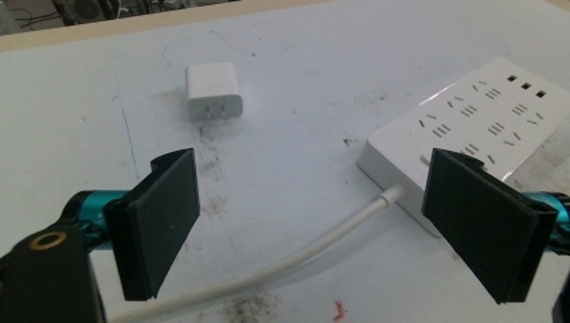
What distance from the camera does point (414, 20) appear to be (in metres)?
0.407

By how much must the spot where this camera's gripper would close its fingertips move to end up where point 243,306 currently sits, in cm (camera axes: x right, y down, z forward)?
(-3.4, 7.7, 5.7)

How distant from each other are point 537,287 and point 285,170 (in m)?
0.186

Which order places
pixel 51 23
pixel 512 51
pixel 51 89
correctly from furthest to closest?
pixel 51 23, pixel 512 51, pixel 51 89

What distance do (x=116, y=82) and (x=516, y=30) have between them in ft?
1.715

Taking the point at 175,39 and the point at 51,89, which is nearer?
the point at 51,89

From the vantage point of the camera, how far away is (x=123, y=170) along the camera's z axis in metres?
0.223

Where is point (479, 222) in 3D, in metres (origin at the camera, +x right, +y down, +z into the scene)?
(0.053, 0.017, 0.079)

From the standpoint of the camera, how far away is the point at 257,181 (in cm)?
22.5

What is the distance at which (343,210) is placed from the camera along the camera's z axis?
8.44 inches

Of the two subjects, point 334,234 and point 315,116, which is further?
point 315,116

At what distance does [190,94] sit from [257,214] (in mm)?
114

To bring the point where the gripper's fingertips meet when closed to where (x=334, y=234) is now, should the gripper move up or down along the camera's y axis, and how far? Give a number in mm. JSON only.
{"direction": "down", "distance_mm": 41}

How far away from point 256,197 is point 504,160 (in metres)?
0.187

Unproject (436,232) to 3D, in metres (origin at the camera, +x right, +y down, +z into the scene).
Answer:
(0.105, 0.049, 0.203)

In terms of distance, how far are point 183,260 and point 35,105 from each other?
0.684 feet

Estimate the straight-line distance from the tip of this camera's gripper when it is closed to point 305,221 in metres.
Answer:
0.100

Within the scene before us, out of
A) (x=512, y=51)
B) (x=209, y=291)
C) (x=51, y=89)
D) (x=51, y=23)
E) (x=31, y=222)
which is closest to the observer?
(x=209, y=291)

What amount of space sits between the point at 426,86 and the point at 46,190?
1.169 ft

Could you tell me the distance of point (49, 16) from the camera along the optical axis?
5.148 ft

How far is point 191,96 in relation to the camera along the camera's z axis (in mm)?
239

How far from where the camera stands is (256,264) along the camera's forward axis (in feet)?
0.611

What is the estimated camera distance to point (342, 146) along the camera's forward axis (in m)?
0.253

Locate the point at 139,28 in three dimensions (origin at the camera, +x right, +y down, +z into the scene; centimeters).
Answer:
(-18.1, -16.4, 35.9)

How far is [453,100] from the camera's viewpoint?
25.5 cm

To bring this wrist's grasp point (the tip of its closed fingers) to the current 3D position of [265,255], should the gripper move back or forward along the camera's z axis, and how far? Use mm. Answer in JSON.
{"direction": "forward", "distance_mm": 77}

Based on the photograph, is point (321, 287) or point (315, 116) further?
point (315, 116)
